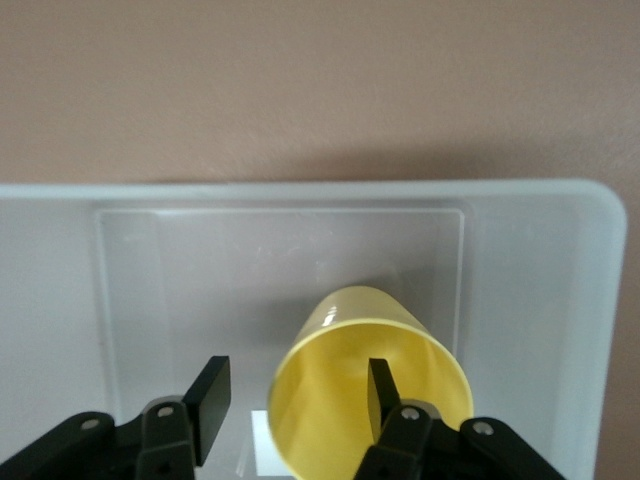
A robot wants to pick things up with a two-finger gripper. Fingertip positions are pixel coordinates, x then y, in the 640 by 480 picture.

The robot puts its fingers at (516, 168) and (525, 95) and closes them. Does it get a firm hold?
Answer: No

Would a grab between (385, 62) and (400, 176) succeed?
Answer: No

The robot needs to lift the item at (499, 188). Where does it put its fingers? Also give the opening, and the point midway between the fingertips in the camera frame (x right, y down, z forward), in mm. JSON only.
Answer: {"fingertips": [[503, 221], [509, 151]], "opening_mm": 26, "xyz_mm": [70, -22, 146]}

